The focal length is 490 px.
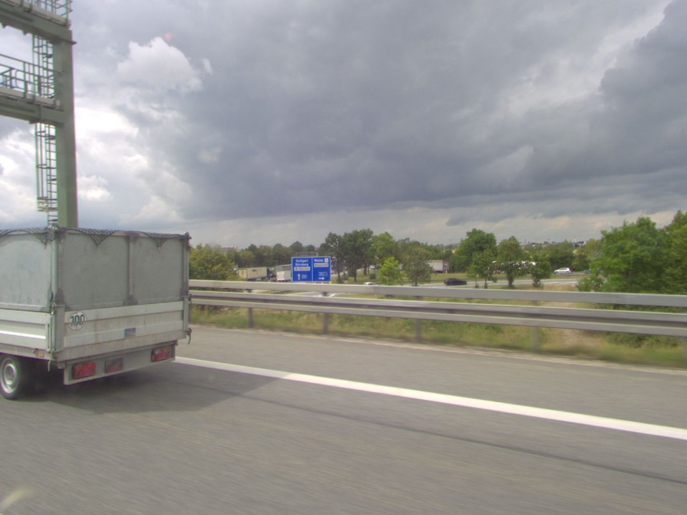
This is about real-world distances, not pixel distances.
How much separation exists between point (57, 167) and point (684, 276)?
2164 inches

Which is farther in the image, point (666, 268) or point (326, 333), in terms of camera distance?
point (666, 268)

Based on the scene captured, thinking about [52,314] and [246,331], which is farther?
[246,331]

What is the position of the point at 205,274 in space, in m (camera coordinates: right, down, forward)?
(-1.62, 0.19, 5.67)

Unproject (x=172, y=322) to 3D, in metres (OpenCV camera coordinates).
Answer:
(-1.88, 0.68, 5.29)

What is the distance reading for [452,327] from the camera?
32.3 ft

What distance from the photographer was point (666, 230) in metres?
55.5

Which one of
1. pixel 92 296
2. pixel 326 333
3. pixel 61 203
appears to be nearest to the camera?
pixel 92 296

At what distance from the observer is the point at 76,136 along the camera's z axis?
668 inches

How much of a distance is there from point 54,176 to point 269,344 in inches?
534

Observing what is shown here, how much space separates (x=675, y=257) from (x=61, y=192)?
161 feet

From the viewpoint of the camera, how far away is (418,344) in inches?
348

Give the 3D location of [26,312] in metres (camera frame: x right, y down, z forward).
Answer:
(-3.22, 0.54, 4.85)

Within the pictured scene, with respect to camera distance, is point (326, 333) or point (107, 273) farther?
point (326, 333)

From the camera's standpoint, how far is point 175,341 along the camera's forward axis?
5.29m

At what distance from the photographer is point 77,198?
17.0 meters

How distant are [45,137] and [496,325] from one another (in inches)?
692

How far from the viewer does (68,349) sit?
450 cm

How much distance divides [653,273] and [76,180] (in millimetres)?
49096

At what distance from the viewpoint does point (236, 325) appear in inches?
436

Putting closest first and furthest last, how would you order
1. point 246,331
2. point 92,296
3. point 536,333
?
point 92,296
point 536,333
point 246,331

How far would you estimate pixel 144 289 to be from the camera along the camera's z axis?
193 inches

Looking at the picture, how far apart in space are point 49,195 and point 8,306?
47.0 ft
